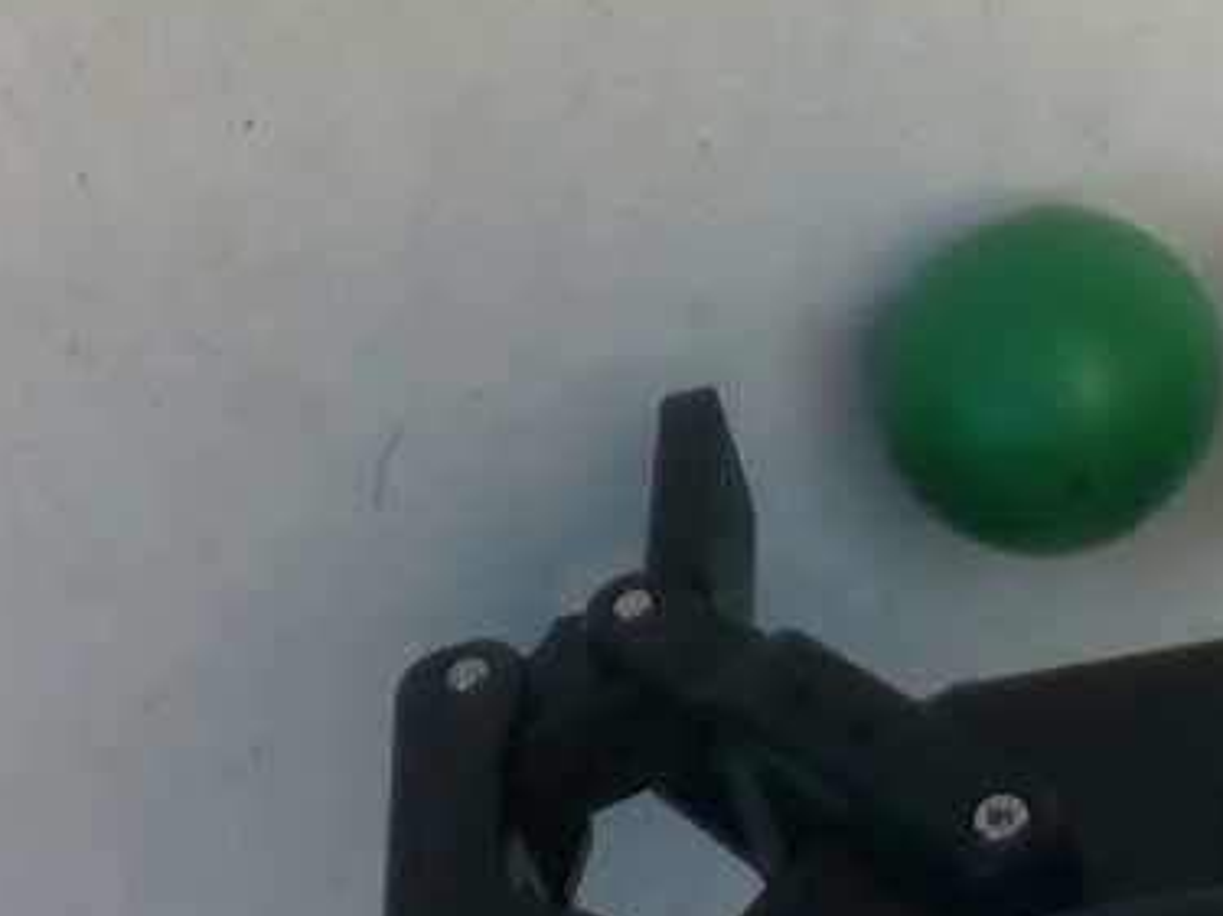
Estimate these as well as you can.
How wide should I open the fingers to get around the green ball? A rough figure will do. 4 centimeters
